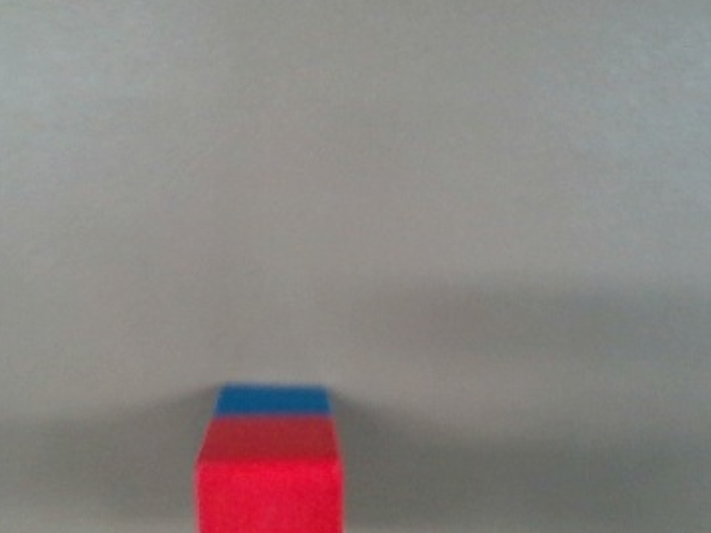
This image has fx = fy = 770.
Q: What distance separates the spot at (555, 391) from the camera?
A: The spot at (555, 391) sits about 0.355 m away.
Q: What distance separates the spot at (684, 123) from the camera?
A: The spot at (684, 123) sits about 0.344 m away.
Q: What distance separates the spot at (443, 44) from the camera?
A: The spot at (443, 44) sits about 0.331 m away.
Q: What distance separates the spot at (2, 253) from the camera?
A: The spot at (2, 253) sits about 0.326 m away.
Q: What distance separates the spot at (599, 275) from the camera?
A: The spot at (599, 275) sits about 0.350 m away.
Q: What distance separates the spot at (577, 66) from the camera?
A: The spot at (577, 66) sits about 0.337 m away.
